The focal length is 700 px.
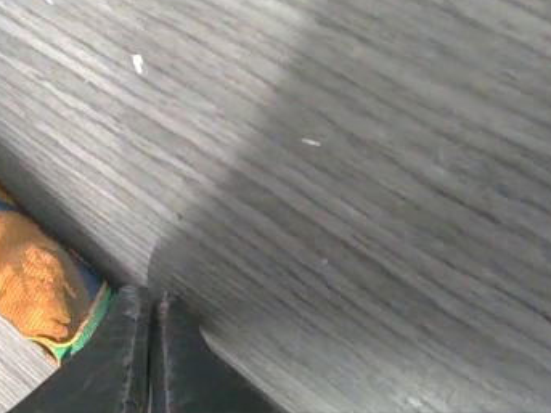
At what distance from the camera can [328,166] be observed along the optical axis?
0.376 feet

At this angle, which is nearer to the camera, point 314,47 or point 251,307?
point 314,47

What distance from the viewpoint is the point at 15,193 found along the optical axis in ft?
0.543

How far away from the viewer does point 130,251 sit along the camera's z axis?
5.93 inches

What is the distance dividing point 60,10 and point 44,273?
2.28 inches

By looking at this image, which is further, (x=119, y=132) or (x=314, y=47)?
(x=119, y=132)

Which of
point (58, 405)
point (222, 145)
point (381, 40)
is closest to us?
point (58, 405)

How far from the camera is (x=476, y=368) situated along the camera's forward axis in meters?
0.117

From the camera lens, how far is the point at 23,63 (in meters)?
0.143

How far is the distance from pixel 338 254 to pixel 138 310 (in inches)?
1.47

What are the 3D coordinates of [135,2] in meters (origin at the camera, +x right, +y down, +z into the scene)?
(-0.025, -0.036, 0.120)

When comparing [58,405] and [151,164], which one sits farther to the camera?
[151,164]

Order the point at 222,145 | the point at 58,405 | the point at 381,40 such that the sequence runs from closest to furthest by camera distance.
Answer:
the point at 58,405
the point at 381,40
the point at 222,145

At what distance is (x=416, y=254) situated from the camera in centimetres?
11.3

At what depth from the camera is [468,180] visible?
10.4cm

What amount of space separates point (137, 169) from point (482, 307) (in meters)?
0.069

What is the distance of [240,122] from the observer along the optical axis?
0.393 feet

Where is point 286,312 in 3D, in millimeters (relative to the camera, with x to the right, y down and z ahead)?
(2, 20, 134)

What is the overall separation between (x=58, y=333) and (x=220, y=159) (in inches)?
2.36

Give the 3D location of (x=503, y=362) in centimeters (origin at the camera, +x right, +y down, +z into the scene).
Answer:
(3.5, 2.4, 11.3)

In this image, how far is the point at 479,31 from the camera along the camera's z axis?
94 millimetres

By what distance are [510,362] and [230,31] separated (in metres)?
0.068

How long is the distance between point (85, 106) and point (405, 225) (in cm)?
6.8
